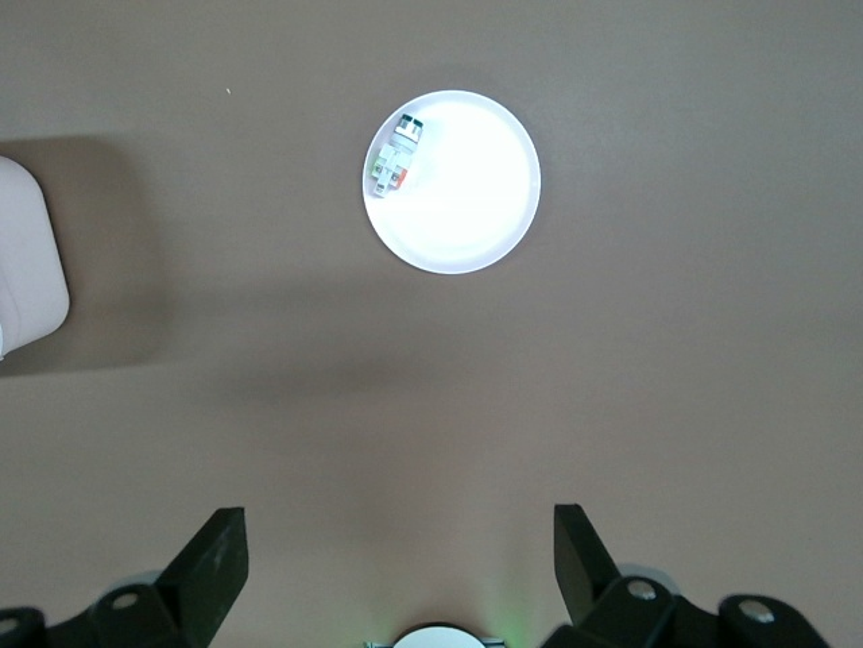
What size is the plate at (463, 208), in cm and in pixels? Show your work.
Real size ~ 18.5 cm
Edges: (451, 91), (451, 273)
Size in the image = 273 - 91 = 182 px
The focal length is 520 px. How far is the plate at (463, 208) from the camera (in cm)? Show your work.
Distance = focal length * real size / size in the image = 520 * 18.5 / 182 = 52.9 cm
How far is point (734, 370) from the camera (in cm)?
59.8
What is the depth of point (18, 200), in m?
0.514
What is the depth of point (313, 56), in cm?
52.9
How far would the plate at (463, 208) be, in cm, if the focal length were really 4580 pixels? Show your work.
Distance = focal length * real size / size in the image = 4580 * 18.5 / 182 = 465.5 cm
